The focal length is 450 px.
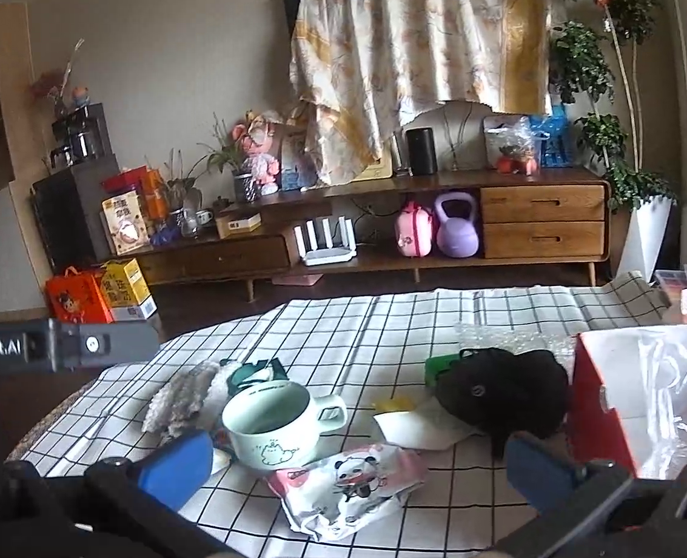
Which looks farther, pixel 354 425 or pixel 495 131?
pixel 495 131

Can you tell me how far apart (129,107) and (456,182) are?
1.922 metres

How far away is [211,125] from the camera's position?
225.6cm

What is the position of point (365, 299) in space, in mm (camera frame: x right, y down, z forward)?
(38, 36, 793)

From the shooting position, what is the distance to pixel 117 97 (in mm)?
2328

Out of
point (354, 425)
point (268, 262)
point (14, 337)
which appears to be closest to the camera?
point (14, 337)

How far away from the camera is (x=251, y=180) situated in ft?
6.933

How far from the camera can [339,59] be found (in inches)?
73.76

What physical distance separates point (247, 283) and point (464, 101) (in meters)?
1.354

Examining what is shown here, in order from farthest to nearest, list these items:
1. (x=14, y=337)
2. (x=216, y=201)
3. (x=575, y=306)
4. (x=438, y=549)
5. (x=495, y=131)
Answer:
(x=216, y=201), (x=495, y=131), (x=575, y=306), (x=438, y=549), (x=14, y=337)

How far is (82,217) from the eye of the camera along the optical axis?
2.255 m

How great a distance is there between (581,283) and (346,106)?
129.7 cm

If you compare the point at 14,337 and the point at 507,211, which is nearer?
the point at 14,337

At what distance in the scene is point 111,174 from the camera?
2.431 meters

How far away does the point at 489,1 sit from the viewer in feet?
5.273

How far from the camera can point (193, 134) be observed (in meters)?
2.306

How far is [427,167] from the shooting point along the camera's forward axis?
6.510 feet

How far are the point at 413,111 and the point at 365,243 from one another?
26.97 inches

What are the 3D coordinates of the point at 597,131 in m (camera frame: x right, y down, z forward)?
(1.039, -0.644, 1.596)

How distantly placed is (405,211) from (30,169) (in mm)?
2481

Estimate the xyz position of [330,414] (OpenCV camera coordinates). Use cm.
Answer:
(-1.5, 15.5, 50.1)

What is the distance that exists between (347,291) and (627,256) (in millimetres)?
1275

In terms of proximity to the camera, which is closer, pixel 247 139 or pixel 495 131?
pixel 495 131
